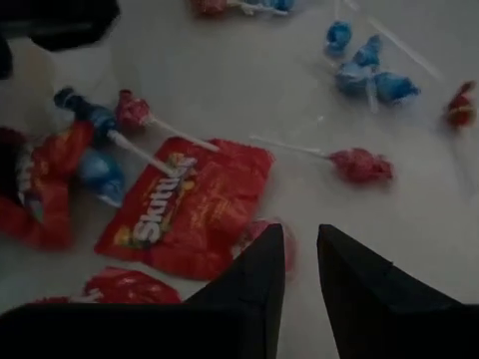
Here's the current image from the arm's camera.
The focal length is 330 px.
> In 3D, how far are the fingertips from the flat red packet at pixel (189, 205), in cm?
7.9 cm
